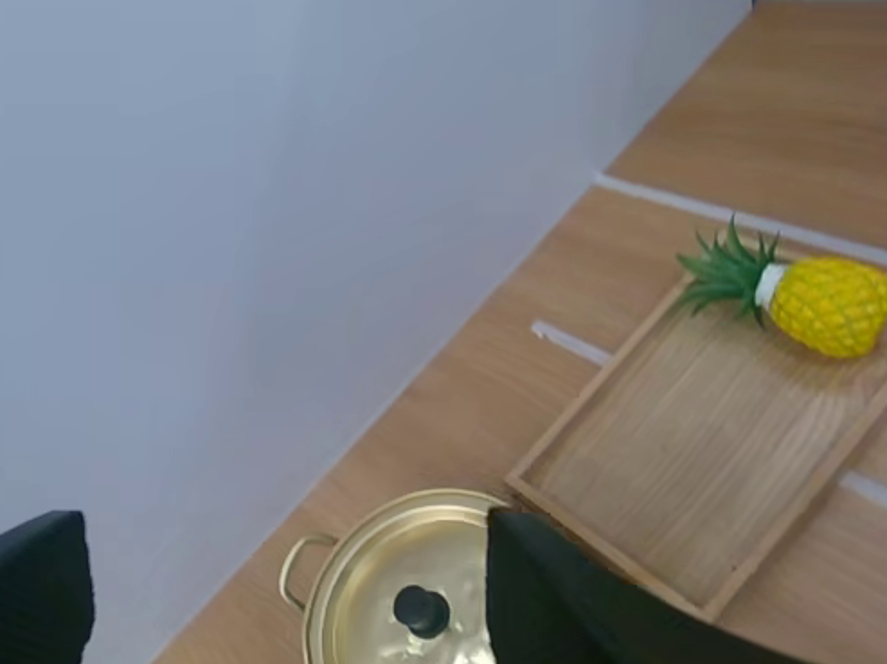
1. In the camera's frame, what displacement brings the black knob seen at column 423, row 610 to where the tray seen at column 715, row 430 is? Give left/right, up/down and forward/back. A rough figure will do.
Right: 20 centimeters, then up: 9 centimeters, then forward: 8 centimeters.
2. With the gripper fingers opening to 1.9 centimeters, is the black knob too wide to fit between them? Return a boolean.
True
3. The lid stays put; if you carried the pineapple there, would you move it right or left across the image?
Left.
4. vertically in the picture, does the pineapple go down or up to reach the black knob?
Down.
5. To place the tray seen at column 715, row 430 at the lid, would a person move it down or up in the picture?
Down.
